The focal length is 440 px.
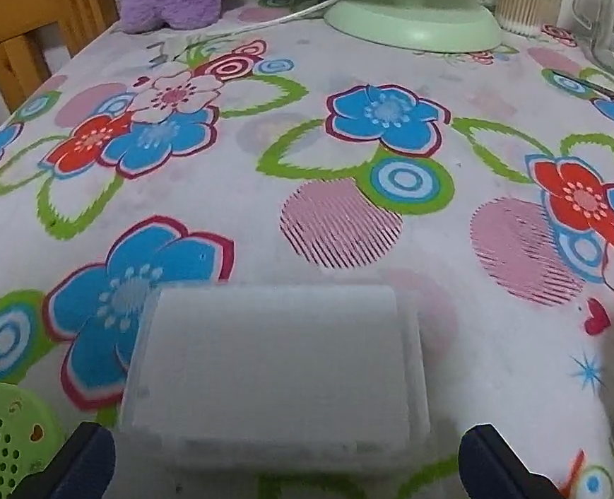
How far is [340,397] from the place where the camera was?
10.9cm

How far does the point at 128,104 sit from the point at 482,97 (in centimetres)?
25.2

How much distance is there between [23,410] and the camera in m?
0.111

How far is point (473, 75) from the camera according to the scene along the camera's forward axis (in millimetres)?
301

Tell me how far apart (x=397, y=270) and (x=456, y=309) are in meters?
0.029

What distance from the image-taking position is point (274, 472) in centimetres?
12.3

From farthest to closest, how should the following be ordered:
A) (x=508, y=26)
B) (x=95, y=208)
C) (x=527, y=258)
(x=508, y=26)
(x=95, y=208)
(x=527, y=258)

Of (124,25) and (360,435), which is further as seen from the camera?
(124,25)

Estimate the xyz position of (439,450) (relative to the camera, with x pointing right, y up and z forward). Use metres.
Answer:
(0.043, -0.063, 0.125)

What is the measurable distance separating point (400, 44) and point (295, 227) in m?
0.234

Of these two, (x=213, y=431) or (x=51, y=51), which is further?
(x=51, y=51)

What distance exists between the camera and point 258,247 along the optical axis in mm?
186

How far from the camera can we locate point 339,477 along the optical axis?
0.397 ft

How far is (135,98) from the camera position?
0.973ft

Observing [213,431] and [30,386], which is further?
[30,386]

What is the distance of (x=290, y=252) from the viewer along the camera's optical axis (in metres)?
0.183

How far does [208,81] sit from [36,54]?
417 mm

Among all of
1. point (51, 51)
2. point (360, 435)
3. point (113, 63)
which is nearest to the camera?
point (360, 435)

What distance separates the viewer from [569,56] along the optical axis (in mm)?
357

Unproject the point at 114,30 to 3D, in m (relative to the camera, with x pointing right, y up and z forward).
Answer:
(-0.223, 0.270, 0.437)

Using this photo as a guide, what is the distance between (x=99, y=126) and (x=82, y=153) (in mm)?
34

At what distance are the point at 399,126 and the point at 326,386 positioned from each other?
18.1 centimetres

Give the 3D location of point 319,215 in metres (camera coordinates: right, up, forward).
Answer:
(0.005, 0.015, 0.197)
